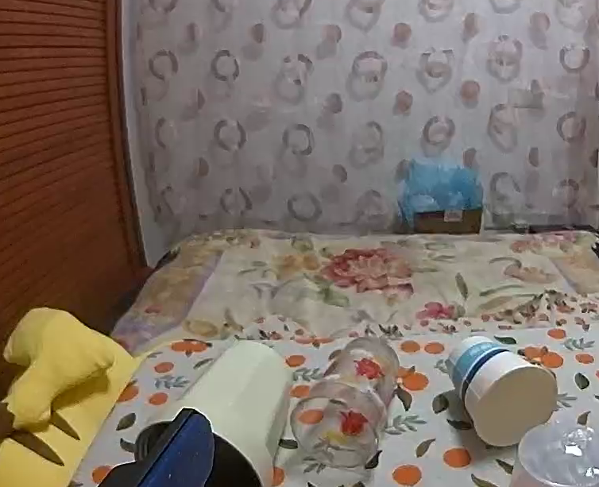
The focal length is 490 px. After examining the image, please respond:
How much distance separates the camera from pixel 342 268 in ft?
4.529

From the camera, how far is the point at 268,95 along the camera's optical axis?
218.8 cm

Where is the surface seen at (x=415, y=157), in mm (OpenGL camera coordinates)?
(525, 401, -2198)

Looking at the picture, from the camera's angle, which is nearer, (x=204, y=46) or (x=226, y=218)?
(x=204, y=46)

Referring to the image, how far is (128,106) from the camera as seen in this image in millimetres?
2265

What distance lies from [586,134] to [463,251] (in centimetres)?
113.2

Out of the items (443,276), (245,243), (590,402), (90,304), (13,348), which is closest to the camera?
(590,402)

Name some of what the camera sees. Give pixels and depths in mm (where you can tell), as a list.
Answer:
- yellow plush toy [38,415]: 525 mm
- white-and-blue cup [503,387]: 315 mm
- floral bedspread [378,280]: 1299 mm
- flowered glass [348,404]
- pale green flask [241,419]: 292 mm

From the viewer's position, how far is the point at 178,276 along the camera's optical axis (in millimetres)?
1286

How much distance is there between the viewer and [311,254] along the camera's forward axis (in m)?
1.487

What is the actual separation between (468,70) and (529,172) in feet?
1.855

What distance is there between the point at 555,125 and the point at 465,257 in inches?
43.02

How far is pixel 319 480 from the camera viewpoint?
32.8 centimetres

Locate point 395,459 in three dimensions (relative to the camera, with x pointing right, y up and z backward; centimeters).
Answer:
(6.7, -16.2, -33.7)

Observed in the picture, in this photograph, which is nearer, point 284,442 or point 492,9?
point 284,442

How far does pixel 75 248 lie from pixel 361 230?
4.855 ft

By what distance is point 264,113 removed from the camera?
2.216 m

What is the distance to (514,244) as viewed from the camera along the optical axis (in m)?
1.461
